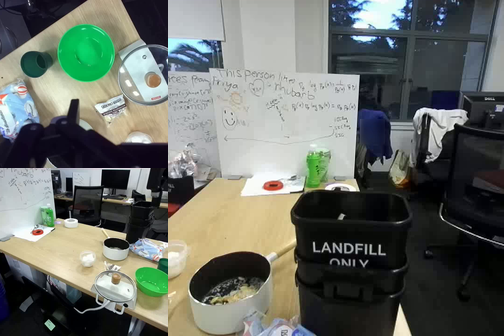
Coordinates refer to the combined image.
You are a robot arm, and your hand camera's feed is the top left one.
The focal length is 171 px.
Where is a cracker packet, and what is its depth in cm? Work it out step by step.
Pixel: (111, 108)
Edge pixels: (101, 114), (126, 105)
Apparent size = √((126 − 101)² + (114 − 105)²) = 27 px
Physical size ≈ 8.8 cm
Distance = focal length × physical size / apparent size = 171 × 8.8 / 27 = 55.7 cm
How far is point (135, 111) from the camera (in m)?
0.58
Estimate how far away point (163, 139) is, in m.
0.59
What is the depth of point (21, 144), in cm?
9.2
